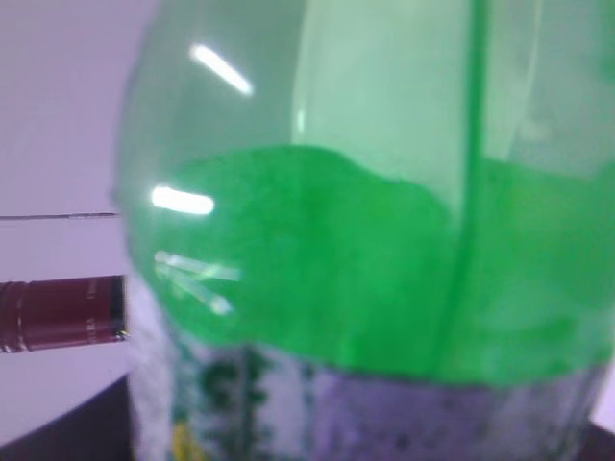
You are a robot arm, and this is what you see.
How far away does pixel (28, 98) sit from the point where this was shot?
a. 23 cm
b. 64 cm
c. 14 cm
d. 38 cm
d.
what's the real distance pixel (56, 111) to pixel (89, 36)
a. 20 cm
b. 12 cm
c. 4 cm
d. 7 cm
d.
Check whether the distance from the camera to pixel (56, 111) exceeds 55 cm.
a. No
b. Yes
a.
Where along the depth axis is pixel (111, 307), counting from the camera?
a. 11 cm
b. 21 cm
b.
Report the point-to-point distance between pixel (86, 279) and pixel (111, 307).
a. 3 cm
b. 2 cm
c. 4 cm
b.
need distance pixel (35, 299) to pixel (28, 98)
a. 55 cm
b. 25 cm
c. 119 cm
b.
